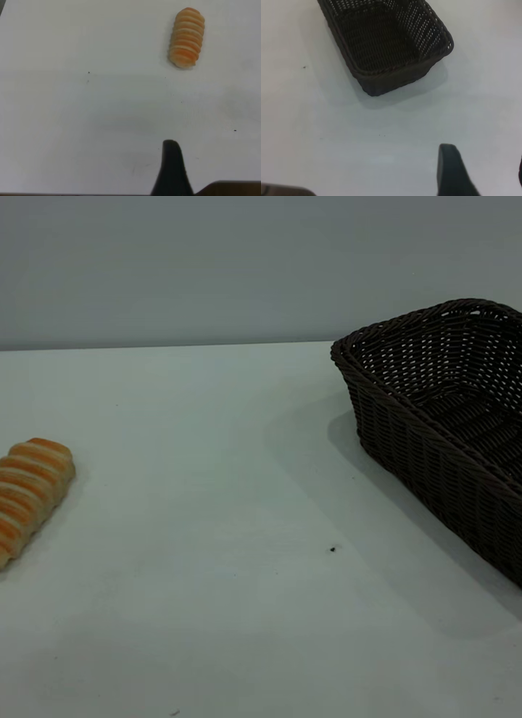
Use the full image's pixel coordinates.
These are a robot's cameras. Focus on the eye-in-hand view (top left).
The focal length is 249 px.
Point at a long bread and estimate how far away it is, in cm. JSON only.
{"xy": [187, 37], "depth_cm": 49.6}
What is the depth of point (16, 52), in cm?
51.2
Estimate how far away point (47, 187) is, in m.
0.399
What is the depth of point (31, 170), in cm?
41.0
